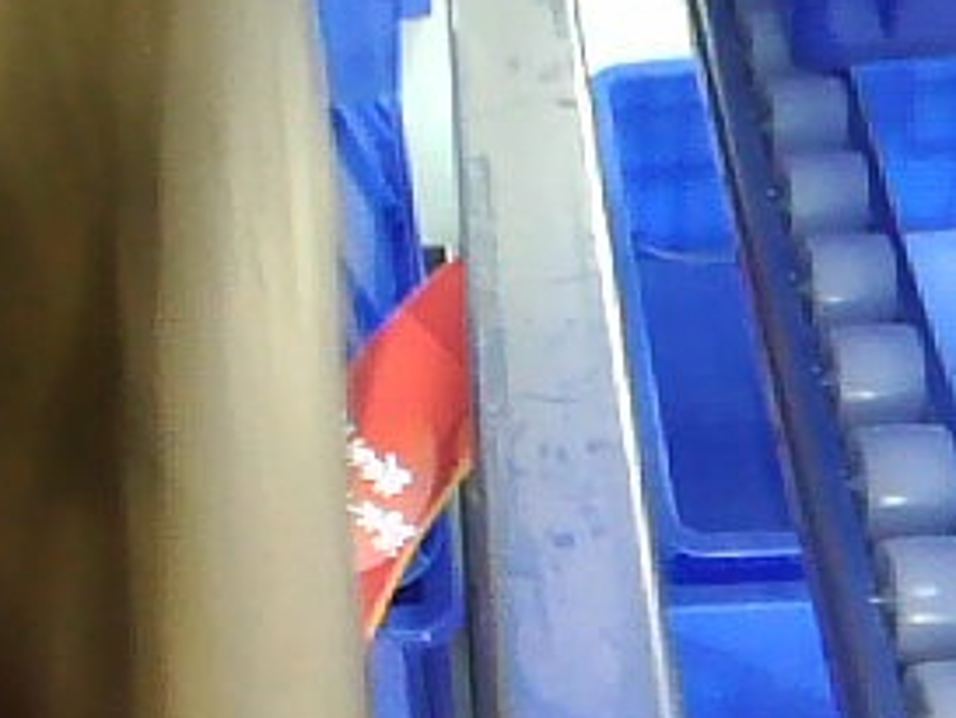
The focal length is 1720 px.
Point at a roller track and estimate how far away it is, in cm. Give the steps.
Location: (922, 506)
Edge pixels: (776, 402), (938, 357)
Size in the image = √((938 - 776)² + (402 - 357)²) = 168 px
Actual size ≈ 4.2 cm
Distance = focal length × actual size / size in the image = 1720 × 4.2 / 168 = 43.0 cm
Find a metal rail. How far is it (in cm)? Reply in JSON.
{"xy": [555, 611], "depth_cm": 35.8}
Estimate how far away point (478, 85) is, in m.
0.47
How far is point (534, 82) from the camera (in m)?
0.46
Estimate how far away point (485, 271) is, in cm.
42.3
